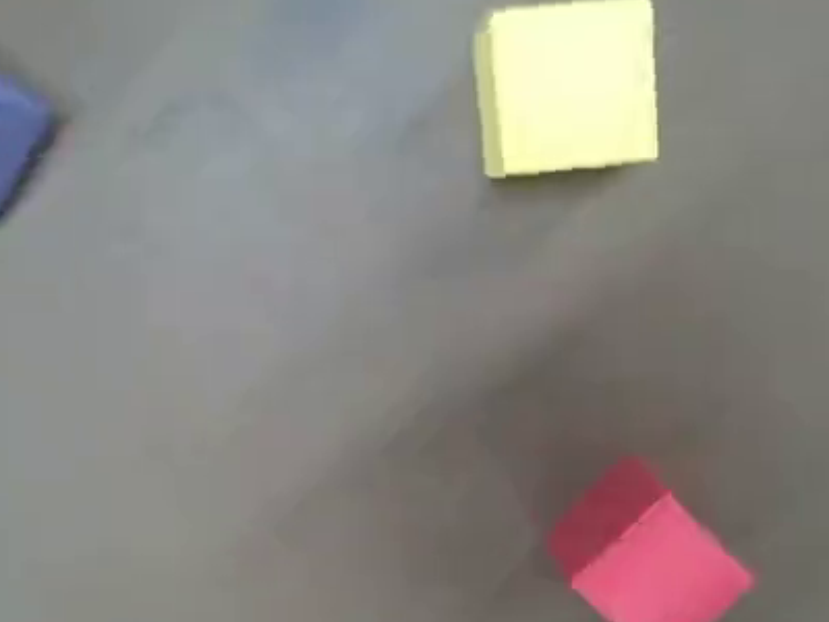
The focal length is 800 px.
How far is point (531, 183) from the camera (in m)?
0.37
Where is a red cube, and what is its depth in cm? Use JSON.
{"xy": [651, 562], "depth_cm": 35.0}
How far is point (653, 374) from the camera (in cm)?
39.2
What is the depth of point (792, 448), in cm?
40.3
